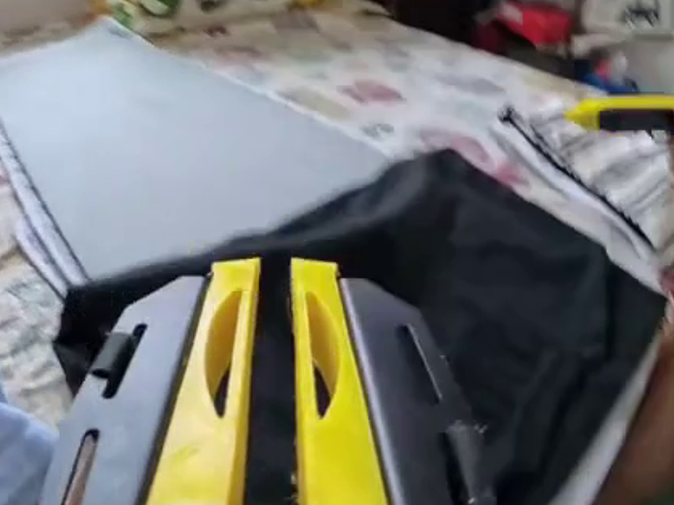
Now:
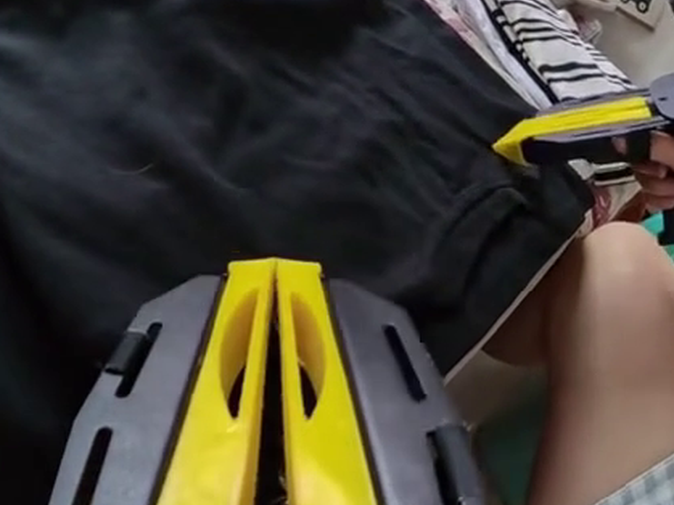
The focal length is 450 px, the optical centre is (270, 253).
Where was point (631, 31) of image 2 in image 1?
[654, 48]
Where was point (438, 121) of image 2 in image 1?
[516, 310]
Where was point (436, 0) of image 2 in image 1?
[483, 149]
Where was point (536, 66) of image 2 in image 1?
[587, 179]
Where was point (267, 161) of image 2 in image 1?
hidden
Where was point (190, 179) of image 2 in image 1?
hidden
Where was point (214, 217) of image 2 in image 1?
hidden
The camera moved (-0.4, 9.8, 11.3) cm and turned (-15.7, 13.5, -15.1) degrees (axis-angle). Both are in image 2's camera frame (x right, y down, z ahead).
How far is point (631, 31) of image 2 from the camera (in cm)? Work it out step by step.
In image 1: (654, 48)
Lens distortion: too large to triangulate
Estimated depth ~ 155.7 cm
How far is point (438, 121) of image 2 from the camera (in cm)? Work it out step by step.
In image 1: (516, 310)
Lens distortion: too large to triangulate
Estimated depth ~ 36.1 cm
